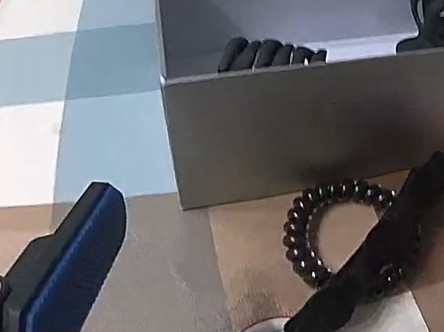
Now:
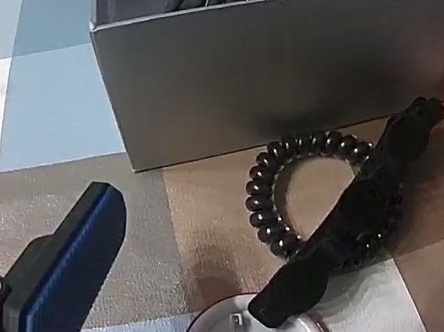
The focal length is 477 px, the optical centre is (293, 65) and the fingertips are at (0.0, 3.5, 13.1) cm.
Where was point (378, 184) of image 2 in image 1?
[399, 224]
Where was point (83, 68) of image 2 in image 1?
[133, 116]
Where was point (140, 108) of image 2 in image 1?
[192, 155]
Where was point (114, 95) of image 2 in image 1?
[174, 143]
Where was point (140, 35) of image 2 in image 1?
[198, 91]
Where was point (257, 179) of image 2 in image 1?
[293, 219]
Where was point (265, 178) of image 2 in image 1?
[300, 219]
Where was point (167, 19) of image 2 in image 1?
[223, 79]
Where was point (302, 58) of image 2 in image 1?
[336, 116]
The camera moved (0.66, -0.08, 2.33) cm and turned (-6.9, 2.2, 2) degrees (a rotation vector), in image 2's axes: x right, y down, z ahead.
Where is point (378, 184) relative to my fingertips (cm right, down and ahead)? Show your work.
Same point in image 1: (399, 224)
Lens distortion: too large to triangulate
Estimated depth ≈ 13.4 cm
Right of the camera ≈ 2.5 cm
Down from the camera ≈ 3.5 cm
From the fingertips = (right, down, depth) − fingertips = (2.5, 3.5, 13.4) − (0.0, 3.5, 13.1) = (2.5, 0.0, 0.3) cm
Between the fingers? maybe
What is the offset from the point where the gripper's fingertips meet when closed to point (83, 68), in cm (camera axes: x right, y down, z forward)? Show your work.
Same point in image 1: (133, 116)
Lens distortion: too large to triangulate
Estimated depth ≈ 18.9 cm
Right of the camera ≈ -8.9 cm
Down from the camera ≈ 0.1 cm
From the fingertips = (right, down, depth) − fingertips = (-8.9, 0.1, 18.9) − (0.0, 3.5, 13.1) = (-8.9, -3.4, 5.8) cm
Between the fingers? no
